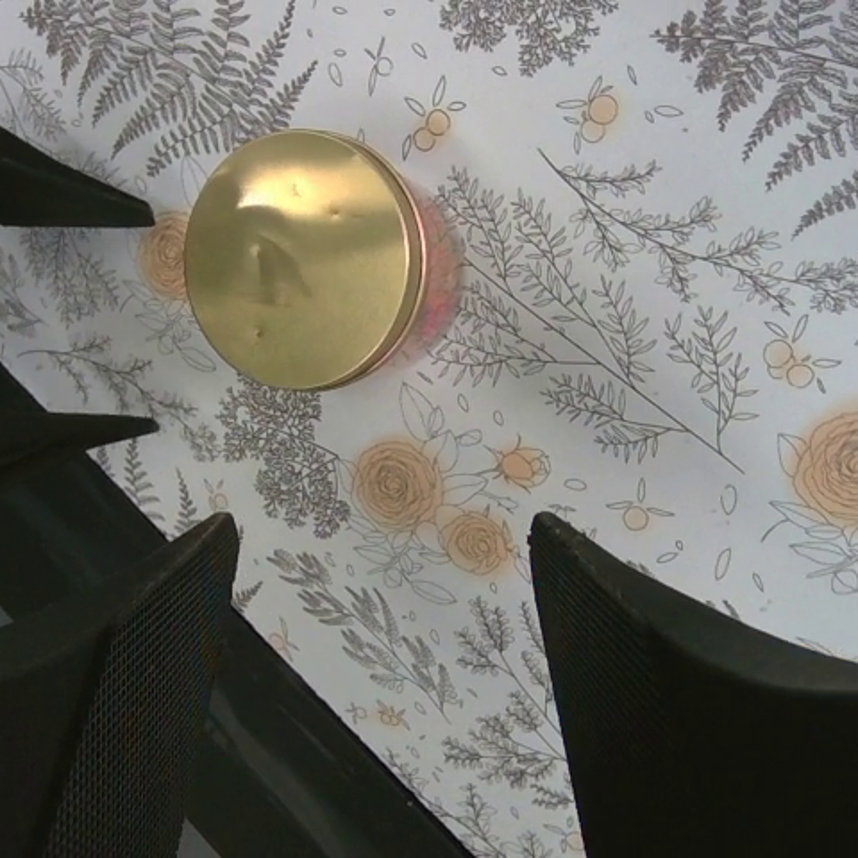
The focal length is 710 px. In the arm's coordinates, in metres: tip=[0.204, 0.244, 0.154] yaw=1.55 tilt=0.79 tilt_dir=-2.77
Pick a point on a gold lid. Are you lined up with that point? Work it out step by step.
Gold lid: at (302, 240)
Where the gripper would land if it went straight down: (516, 433)
Error right in the picture ≈ -0.053 m
Error up in the picture ≈ 0.068 m
Picture right, in the arm's axes = (cos(yaw), sin(yaw)) = (cos(1.55), sin(1.55)) = (0.021, 1.000)
Picture up, in the arm's axes = (-sin(yaw), cos(yaw)) = (-1.000, 0.021)
Move = error right × picture right + error up × picture up = -0.053 × (0.021, 1.000) + 0.068 × (-1.000, 0.021) = (-0.069, -0.052) m
Goal = tip + move = (0.204, 0.244) + (-0.069, -0.052) = (0.135, 0.192) m
Distance to move = √((-0.069)² + (-0.052)²) = 0.086 m
Lined up (within 0.02 m)? 0.086 ≥ 0.02, so no
